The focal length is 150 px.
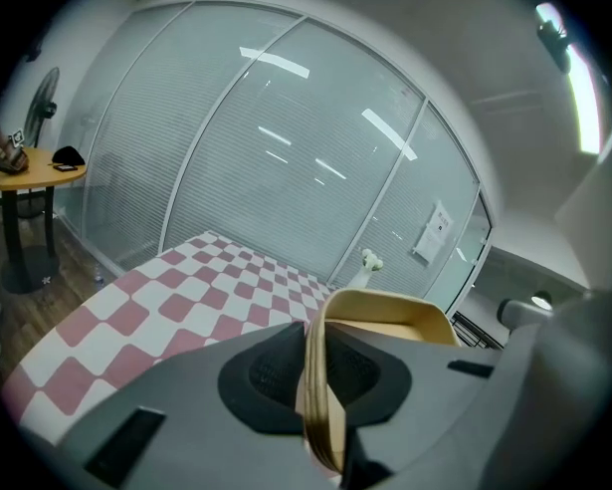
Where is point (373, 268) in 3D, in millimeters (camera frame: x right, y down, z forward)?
(333, 115, 695)

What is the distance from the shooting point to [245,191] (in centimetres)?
74.9

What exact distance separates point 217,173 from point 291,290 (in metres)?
0.71

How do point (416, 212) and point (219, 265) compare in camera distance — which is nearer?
point (219, 265)

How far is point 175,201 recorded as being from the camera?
0.69 meters

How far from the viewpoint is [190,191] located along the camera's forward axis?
69.2 centimetres

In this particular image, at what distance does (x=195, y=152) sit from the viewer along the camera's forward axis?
63.5cm

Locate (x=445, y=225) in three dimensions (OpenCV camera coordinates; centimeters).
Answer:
(122.9, -17.4, 103.4)

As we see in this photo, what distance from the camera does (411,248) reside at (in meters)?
1.04

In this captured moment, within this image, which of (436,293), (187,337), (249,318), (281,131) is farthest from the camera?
(436,293)

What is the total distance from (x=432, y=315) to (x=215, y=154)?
3.286ft

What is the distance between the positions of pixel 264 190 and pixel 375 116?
837mm

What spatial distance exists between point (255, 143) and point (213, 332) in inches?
32.93

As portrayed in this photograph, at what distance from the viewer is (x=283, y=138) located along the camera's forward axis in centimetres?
69.7

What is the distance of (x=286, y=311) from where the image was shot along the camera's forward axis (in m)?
0.50

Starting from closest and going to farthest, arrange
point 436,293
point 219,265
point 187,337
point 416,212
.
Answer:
point 187,337 < point 219,265 < point 416,212 < point 436,293

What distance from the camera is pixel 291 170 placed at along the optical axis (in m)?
0.75

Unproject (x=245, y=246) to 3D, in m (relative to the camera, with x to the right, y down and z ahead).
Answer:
(-0.343, 0.008, 0.812)

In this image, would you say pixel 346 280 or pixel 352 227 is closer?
pixel 352 227

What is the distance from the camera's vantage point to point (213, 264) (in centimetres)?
51.0

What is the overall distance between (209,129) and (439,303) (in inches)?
103.76

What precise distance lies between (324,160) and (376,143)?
1.200 feet

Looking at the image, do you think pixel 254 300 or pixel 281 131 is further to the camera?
pixel 281 131
